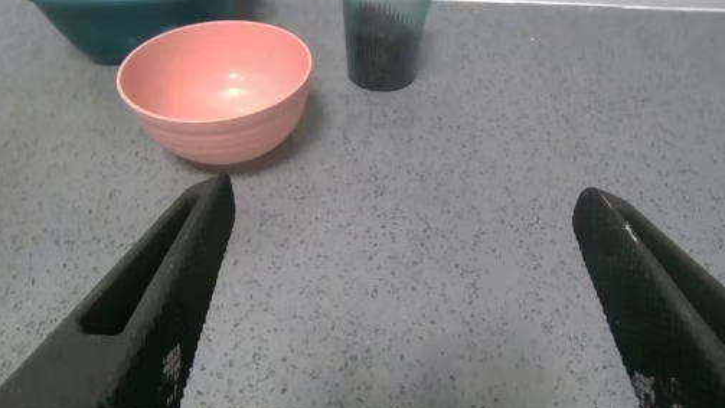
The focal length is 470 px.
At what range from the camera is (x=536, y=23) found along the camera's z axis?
0.584 metres

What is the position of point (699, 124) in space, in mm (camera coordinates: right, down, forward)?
(321, -75, 442)

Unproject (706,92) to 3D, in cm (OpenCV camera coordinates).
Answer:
(35.6, -11.5, 48.1)

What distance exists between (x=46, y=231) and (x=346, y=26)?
0.994ft

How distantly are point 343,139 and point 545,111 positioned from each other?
0.651 feet

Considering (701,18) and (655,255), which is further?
(701,18)

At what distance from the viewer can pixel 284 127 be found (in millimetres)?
360

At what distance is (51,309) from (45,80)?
29.6cm

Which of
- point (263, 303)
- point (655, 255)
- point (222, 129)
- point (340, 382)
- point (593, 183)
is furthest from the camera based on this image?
point (593, 183)

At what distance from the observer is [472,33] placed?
56.3cm

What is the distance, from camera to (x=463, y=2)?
62.5 centimetres

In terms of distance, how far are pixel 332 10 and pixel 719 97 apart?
0.444 m

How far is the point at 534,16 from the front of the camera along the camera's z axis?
23.66 inches

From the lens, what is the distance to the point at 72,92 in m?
0.462

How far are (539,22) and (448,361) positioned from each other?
1.576 ft

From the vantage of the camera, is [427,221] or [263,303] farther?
[427,221]

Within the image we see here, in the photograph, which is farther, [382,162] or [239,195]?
[382,162]

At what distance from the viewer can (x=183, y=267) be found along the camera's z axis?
0.091m

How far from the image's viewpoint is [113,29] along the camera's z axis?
17.64 inches

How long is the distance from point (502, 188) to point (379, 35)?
177 millimetres

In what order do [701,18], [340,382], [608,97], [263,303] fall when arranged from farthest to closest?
[701,18]
[608,97]
[263,303]
[340,382]

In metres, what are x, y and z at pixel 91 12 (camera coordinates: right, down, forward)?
(-0.245, -0.173, 0.426)

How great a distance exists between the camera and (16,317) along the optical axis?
28.7cm
